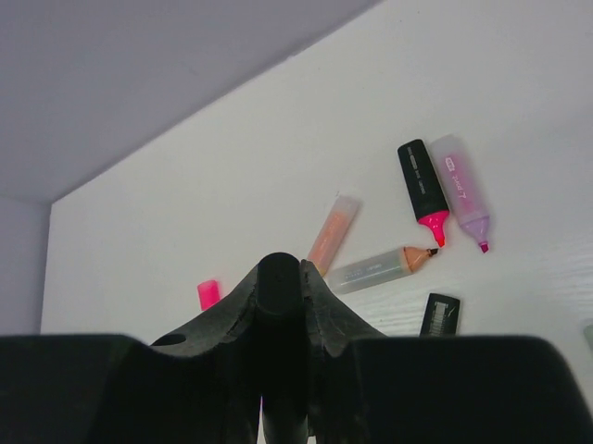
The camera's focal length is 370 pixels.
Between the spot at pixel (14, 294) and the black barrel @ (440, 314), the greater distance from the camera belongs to the spot at pixel (14, 294).
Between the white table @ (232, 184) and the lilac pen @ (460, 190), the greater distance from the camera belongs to the white table.
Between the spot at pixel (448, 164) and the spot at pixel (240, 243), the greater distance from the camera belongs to the spot at pixel (240, 243).
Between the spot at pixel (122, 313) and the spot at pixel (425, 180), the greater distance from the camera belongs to the spot at pixel (122, 313).
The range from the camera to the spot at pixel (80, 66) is 418 millimeters.
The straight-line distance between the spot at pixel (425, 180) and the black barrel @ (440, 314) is 111 millimeters.
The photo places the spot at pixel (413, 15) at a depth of 366 millimeters.
